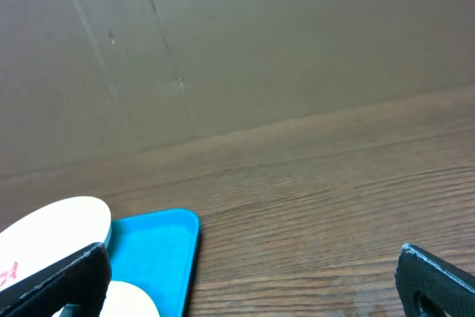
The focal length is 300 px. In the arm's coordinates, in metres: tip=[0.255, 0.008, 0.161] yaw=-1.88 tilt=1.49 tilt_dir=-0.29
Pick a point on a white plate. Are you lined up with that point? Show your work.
White plate: at (67, 225)
Going straight down, the gripper lands: below the picture
Error right in the picture: about -0.306 m
Error up in the picture: about 0.249 m
Picture right, in the arm's axes = (cos(yaw), sin(yaw)) = (cos(-1.88), sin(-1.88)) = (-0.304, -0.953)
Picture up, in the arm's axes = (-sin(yaw), cos(yaw)) = (0.953, -0.304)
Move = error right * picture right + error up * picture up = -0.306 * (-0.304, -0.953) + 0.249 * (0.953, -0.304) = (0.330, 0.216) m
New position = tip + move = (0.255, 0.008) + (0.330, 0.216) = (0.585, 0.224) m
Distance to move = sqrt(0.330^2 + 0.216^2) = 0.394 m
Lined up (within 0.02 m)? 0.394 >= 0.02, so no
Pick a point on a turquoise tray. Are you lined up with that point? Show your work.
Turquoise tray: at (154, 237)
Going straight down, the gripper lands: below the picture
Error right in the picture: about -0.168 m
Error up in the picture: about 0.212 m
Picture right, in the arm's axes = (cos(yaw), sin(yaw)) = (cos(-1.88), sin(-1.88)) = (-0.304, -0.953)
Picture up, in the arm's axes = (-sin(yaw), cos(yaw)) = (0.953, -0.304)
Move = error right * picture right + error up * picture up = -0.168 * (-0.304, -0.953) + 0.212 * (0.953, -0.304) = (0.253, 0.096) m
New position = tip + move = (0.255, 0.008) + (0.253, 0.096) = (0.508, 0.104) m
Distance to move = sqrt(0.253^2 + 0.096^2) = 0.271 m
Lined up (within 0.02 m)? 0.271 >= 0.02, so no
